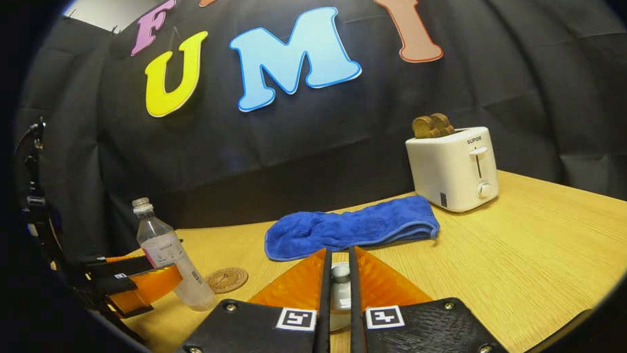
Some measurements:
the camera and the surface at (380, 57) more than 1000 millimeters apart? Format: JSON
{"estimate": false}

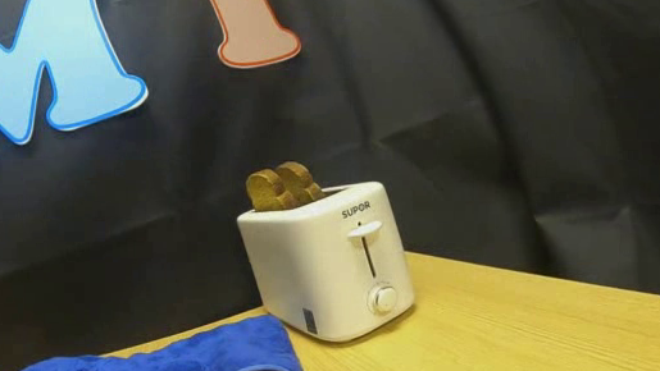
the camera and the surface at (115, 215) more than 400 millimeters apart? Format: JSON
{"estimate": true}

